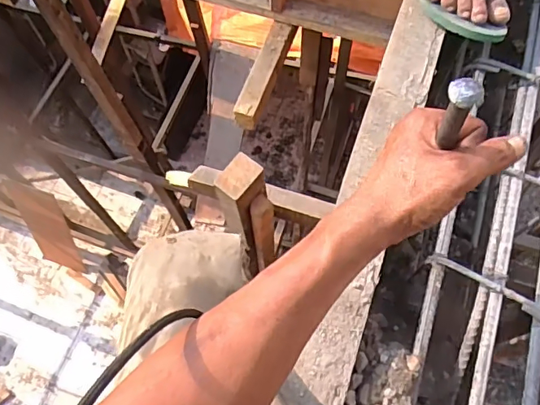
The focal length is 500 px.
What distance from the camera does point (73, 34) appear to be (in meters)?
1.43

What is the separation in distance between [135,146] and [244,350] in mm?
1767

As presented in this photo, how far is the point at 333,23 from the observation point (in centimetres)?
112.0

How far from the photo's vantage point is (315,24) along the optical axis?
3.765 feet

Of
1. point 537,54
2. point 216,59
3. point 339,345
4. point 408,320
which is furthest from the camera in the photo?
point 216,59

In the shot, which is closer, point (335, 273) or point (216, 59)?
point (335, 273)

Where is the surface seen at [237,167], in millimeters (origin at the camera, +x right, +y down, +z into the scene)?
(-51, -54, 778)

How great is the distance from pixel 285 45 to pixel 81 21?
1.60 metres

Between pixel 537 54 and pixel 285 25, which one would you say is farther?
pixel 285 25

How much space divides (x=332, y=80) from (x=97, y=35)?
1.17 m

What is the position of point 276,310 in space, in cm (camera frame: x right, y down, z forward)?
(0.4, 6.6, 30.6)

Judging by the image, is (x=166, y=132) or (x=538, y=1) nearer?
(x=538, y=1)

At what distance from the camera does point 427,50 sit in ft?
2.07

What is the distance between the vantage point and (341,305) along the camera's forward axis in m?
0.50

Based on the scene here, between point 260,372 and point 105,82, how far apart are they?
1.53 metres

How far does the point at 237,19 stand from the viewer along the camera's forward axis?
2394 millimetres

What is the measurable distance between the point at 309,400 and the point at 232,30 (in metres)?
2.21

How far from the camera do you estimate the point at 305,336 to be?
328 mm

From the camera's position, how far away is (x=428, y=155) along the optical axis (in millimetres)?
348

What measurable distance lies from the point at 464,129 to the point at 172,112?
216.9 cm

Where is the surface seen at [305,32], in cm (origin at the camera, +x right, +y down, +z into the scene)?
(8.8, -42.5, 124.3)

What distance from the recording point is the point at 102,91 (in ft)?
5.39

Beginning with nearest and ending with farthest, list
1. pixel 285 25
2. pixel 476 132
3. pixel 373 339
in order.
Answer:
pixel 476 132, pixel 373 339, pixel 285 25
